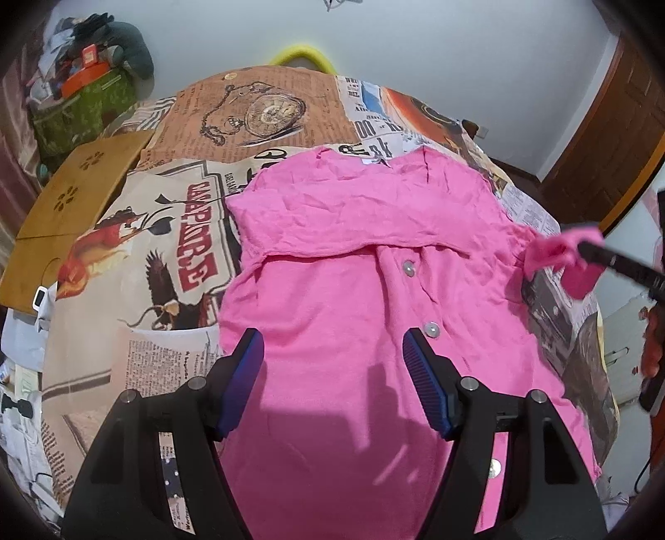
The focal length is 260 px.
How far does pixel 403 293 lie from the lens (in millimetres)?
199

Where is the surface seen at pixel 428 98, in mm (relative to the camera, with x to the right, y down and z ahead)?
(577, -1036, 1229)

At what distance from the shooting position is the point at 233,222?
24.1cm

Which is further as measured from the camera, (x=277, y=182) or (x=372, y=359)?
(x=277, y=182)

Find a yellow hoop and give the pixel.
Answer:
[302,52]

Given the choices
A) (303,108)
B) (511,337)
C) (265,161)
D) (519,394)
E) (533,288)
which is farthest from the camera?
(303,108)

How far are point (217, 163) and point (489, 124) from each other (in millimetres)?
1832

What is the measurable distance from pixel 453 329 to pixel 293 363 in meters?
0.133

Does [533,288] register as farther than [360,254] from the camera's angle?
Yes

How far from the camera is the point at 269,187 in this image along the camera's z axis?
29.2cm

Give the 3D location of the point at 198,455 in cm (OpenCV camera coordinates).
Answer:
(-3.4, 4.7, 4.4)

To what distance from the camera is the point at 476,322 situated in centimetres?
21.2

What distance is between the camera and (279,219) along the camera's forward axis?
0.228m

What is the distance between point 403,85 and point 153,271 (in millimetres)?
1541

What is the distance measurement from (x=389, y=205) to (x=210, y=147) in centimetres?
35.7

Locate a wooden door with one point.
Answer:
(603, 137)

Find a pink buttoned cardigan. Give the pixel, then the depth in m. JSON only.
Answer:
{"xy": [358, 291], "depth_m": 0.201}

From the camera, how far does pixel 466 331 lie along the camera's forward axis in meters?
0.201

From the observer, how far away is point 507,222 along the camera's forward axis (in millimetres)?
283

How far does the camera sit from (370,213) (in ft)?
0.777

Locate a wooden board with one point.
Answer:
(71, 216)

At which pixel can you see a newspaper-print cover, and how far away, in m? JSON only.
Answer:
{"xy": [158, 266], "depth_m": 0.207}
